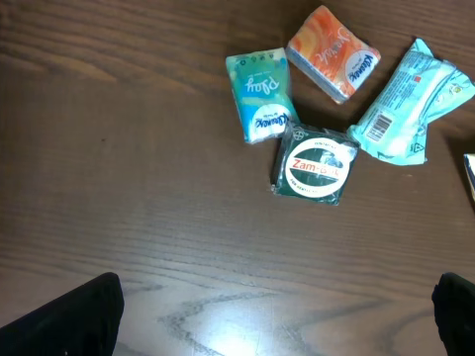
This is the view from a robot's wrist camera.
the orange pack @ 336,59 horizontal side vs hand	right
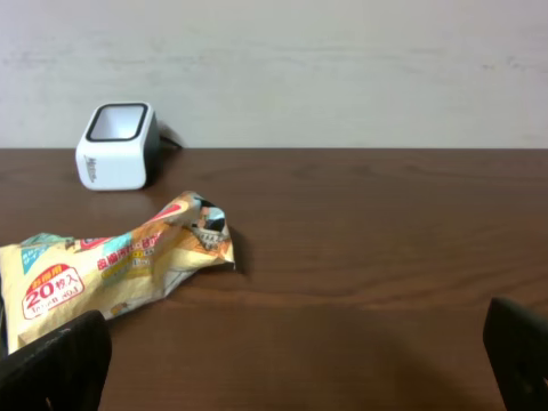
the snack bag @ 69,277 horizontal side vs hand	left
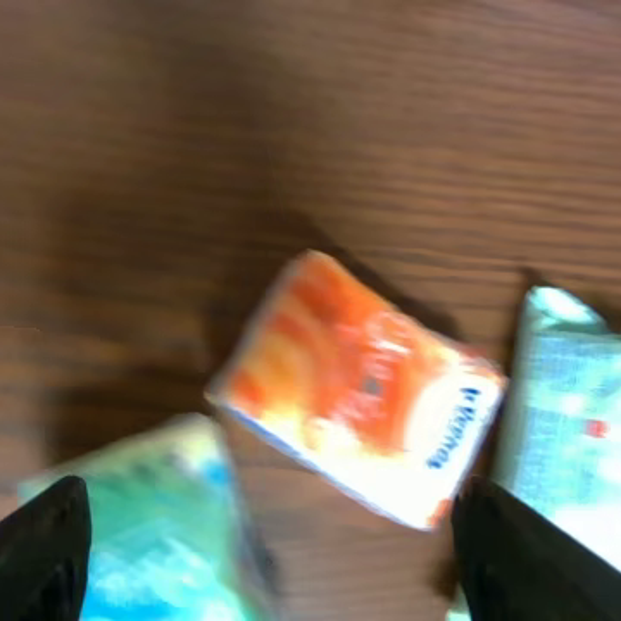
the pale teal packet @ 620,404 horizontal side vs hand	right
